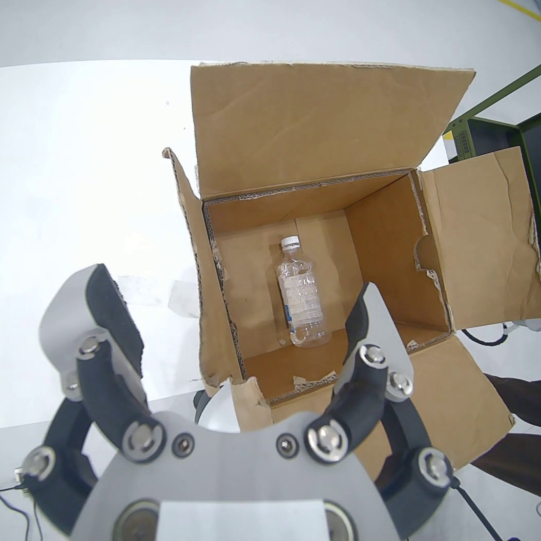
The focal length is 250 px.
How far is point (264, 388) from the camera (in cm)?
29.1
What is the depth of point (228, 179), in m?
0.25
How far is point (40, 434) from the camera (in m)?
0.35
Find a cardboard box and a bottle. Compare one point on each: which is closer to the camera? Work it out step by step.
Cardboard box: pixel (316, 152), depth: about 25.8 cm
Bottle: pixel (302, 309), depth: about 39.9 cm
Comparison: 25.8 < 39.9
Closer: cardboard box
